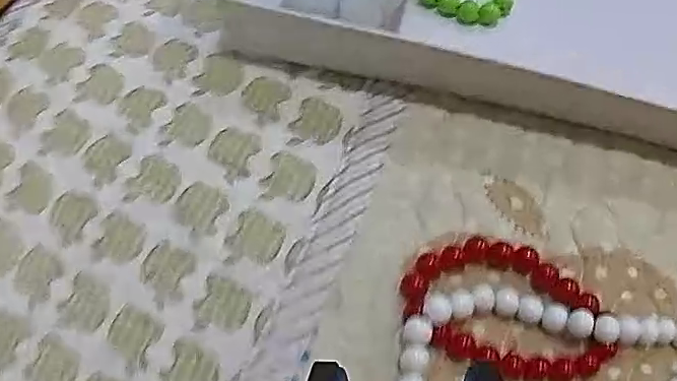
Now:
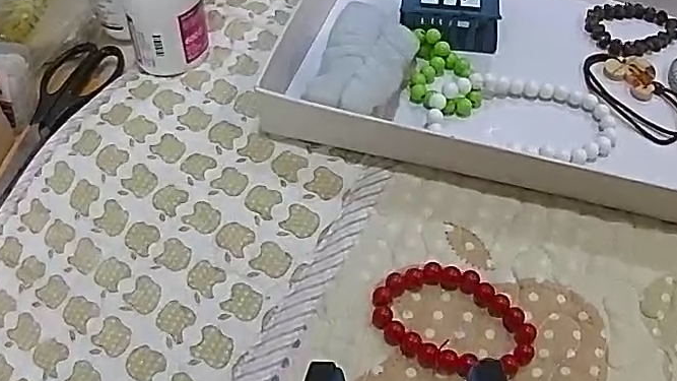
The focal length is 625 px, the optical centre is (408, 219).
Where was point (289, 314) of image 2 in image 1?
[292, 313]
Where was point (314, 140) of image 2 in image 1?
[298, 61]
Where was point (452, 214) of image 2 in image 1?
[487, 160]
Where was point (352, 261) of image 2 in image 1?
[367, 231]
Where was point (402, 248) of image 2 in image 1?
[431, 209]
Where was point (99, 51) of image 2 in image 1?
out of view
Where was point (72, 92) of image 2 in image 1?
out of view
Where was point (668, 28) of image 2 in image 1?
out of view
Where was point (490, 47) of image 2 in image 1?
out of view
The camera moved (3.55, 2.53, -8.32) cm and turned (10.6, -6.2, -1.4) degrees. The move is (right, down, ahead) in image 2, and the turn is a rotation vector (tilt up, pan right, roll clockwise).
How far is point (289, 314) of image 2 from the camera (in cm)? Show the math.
In image 1: (292, 313)
Lens distortion: small
Corrected for the turn = (292, 313) rotated by (-10.6, 6.2, 1.4) degrees = (354, 432)
Shift in y = 432 - 314 = 118 px
Pixels from centre = 432 - 219 = 213 px
Depth = (focal length · move down - pixels from centre · move ahead) / shift = (625 · 2.53 - 213 · (-8.32)) / 118 = (1581.25 - (-1772.16)) / 118 = 3353.41 / 118 = 28.4 cm
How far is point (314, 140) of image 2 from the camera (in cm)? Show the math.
In image 1: (298, 61)
Lens distortion: small
Corrected for the turn = (298, 61) rotated by (-10.6, 6.2, 1.4) degrees = (371, 179)
Shift in x = 371 - 314 = 57 px
Pixels from centre = 371 - 408 = -37 px
Depth = (focal length · move right - pixels from centre · move ahead) / shift = (625 · 3.55 - (-37) · (-8.32)) / 57 = (2218.75 - 307.84) / 57 = 1910.91 / 57 = 33.5 cm
